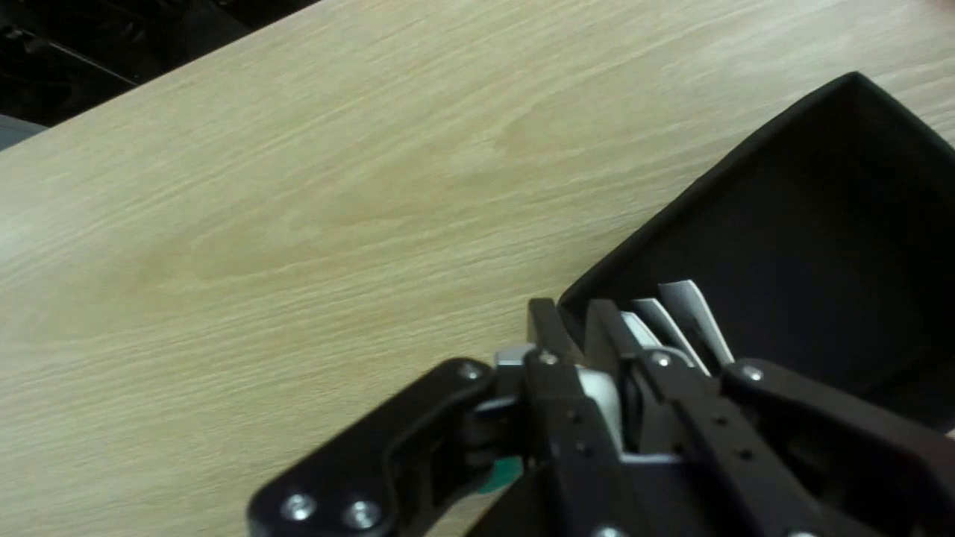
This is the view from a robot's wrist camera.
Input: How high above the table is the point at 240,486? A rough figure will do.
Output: 0 centimetres
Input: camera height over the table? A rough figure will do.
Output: 33 centimetres
